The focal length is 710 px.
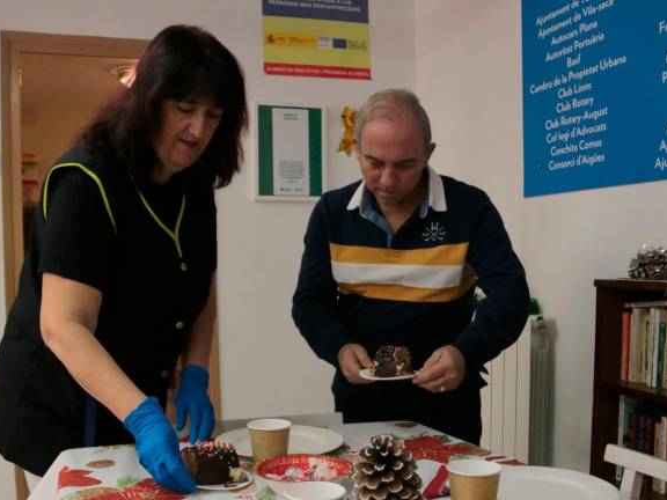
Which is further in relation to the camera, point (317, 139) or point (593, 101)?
point (317, 139)

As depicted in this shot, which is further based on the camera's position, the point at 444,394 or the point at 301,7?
the point at 301,7

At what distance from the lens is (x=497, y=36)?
284cm

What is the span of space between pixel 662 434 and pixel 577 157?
0.92 meters

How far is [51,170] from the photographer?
3.95 ft

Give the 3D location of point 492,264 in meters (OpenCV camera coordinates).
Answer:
(0.36, 0.03, 1.61)

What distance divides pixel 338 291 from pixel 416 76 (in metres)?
2.11

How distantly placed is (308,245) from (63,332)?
2.47 feet

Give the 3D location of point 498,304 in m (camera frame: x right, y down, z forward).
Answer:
(0.36, 0.12, 1.57)

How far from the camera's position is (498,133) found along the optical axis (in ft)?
9.34

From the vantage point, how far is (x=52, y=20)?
120 inches

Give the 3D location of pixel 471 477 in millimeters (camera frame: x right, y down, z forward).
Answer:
(171, 281, 882)

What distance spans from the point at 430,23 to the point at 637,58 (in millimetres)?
1461

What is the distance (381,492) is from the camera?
0.89 meters

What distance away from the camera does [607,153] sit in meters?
2.26

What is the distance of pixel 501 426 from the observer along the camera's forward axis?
270 centimetres

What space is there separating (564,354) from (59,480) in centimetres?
189

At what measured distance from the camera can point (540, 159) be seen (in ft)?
8.49

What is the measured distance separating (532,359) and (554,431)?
268 mm

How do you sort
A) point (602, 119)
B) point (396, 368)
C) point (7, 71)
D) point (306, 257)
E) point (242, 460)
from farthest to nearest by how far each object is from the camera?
point (7, 71)
point (602, 119)
point (306, 257)
point (396, 368)
point (242, 460)

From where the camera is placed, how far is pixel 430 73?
3.45m

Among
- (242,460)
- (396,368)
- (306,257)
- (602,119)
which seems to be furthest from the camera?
(602,119)

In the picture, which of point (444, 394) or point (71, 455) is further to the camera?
point (444, 394)
